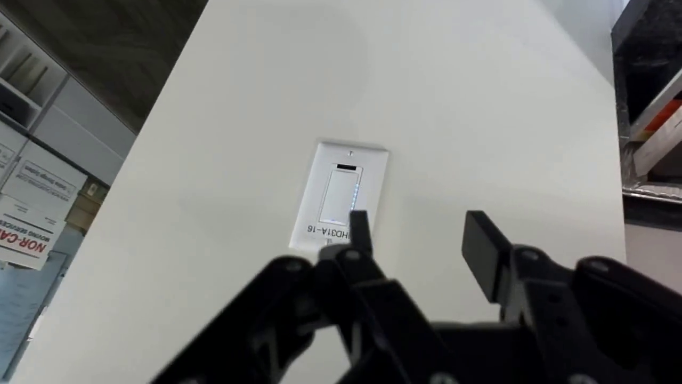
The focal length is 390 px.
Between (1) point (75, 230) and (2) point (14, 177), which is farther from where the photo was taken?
(1) point (75, 230)

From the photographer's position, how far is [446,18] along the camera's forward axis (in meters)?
0.48

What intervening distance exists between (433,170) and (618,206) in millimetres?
169

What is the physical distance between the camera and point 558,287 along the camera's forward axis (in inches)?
3.95

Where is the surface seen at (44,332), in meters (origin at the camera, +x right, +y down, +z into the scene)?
(-0.279, 0.129, 0.365)

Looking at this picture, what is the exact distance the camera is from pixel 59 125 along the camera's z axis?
7.726 ft

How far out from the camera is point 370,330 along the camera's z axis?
9.1 centimetres

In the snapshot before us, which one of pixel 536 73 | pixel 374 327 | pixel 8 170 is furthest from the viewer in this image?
pixel 8 170

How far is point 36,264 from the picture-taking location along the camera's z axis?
2.31m

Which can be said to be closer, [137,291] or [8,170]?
[137,291]

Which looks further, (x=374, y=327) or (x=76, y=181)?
(x=76, y=181)

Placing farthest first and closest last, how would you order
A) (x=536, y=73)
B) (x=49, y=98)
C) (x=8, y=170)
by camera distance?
1. (x=49, y=98)
2. (x=8, y=170)
3. (x=536, y=73)

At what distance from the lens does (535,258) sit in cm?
12.3

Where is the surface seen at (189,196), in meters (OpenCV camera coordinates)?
(-0.161, 0.003, 0.409)

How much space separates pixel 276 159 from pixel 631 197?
45.0 centimetres

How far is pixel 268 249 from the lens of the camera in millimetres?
375

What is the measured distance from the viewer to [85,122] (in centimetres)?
250.9

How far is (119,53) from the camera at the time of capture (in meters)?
2.06

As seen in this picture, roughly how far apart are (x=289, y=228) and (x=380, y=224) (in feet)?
0.29

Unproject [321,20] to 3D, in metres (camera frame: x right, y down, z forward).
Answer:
(-0.029, -0.222, 0.503)

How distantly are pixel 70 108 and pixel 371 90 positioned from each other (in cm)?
263.0

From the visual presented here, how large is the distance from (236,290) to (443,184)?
22.2 centimetres

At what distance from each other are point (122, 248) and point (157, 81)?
2.12 metres
